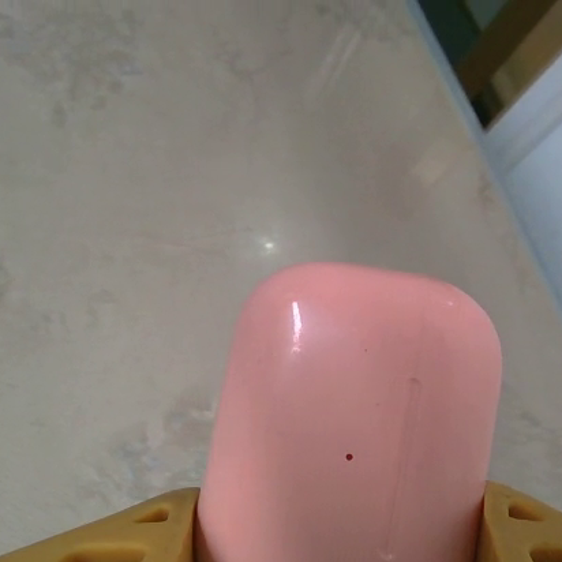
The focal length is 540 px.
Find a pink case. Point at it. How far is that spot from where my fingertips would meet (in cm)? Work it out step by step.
Where the fingertips would meet: at (337, 517), depth ≈ 9.4 cm
Pink case: at (341, 494), depth ≈ 7.8 cm
Ahead = object depth - fingertip depth = 7.8 - 9.4 = -1.6 cm
Right of the fingertips ≈ 0.0 cm
Down from the fingertips ≈ -0.9 cm
Straight-line distance = sqrt(ahead^2 + right^2 + down^2) = sqrt((-1.6)^2 + 0.0^2 + (-0.9)^2) = 1.8 cm
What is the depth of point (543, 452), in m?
0.424
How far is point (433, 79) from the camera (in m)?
0.605
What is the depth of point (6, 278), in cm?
29.5
